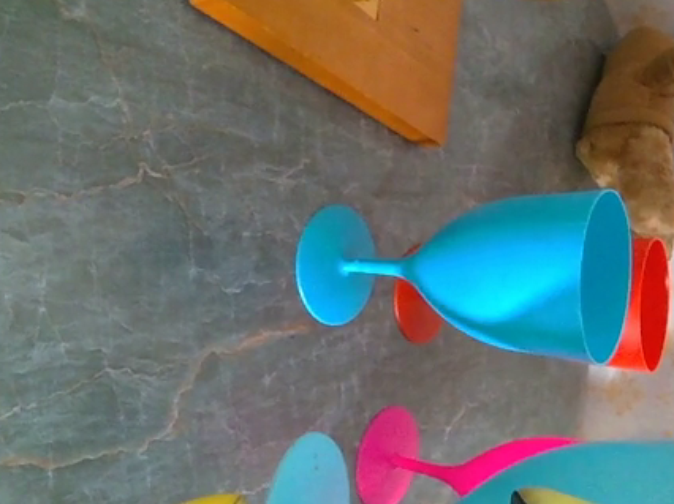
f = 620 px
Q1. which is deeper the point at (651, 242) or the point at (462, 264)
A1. the point at (651, 242)

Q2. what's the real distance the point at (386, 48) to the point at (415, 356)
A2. around 21.8 centimeters

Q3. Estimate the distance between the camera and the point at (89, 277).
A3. around 26.7 centimeters

